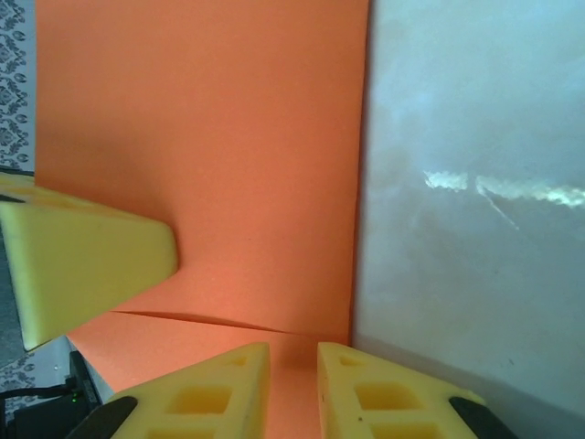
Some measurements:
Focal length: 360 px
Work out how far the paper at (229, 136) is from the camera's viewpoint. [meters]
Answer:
I'd estimate 0.10 m.
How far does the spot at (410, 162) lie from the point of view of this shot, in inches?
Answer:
Close to 3 in.
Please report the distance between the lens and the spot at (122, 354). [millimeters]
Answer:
About 125 mm.
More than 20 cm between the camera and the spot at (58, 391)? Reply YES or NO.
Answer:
YES
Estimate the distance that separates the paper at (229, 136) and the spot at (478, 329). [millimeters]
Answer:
Straight line: 79 mm.
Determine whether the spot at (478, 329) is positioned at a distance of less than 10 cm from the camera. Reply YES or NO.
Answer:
YES
